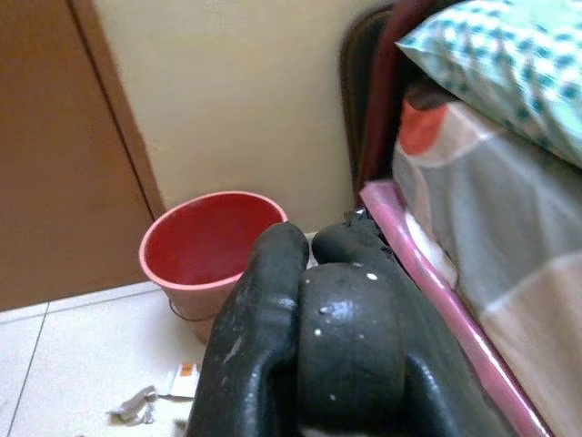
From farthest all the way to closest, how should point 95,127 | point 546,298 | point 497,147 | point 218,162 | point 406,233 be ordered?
point 218,162
point 95,127
point 406,233
point 497,147
point 546,298

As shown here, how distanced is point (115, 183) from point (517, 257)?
758 mm

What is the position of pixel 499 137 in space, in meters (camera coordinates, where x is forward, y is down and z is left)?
(0.465, -0.092, -0.255)

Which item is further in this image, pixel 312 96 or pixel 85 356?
pixel 85 356

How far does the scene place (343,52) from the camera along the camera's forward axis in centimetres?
68.7

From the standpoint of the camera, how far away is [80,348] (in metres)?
0.886

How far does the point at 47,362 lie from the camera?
34.02 inches

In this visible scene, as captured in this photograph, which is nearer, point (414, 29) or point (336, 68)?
point (414, 29)

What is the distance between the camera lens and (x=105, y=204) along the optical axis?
837mm

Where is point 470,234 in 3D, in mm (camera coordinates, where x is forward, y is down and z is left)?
(507, 30, -238)

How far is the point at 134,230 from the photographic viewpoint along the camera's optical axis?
2.942ft

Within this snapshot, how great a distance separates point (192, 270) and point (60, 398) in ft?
1.243

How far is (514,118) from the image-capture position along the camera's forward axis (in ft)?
1.438

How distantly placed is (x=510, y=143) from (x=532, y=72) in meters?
0.082

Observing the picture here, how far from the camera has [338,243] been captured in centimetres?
8.4

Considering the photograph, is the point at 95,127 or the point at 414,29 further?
the point at 95,127

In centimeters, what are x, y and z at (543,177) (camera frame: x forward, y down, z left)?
(41.3, -3.9, -27.4)

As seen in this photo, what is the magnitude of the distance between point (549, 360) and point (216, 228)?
2.216 ft

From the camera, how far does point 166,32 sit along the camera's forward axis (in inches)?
25.19

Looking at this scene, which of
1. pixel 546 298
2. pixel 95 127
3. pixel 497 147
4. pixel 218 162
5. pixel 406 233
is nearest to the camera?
pixel 546 298

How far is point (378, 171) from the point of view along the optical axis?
76.8 centimetres

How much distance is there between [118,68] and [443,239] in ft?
2.036

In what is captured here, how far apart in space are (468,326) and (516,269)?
0.370 ft
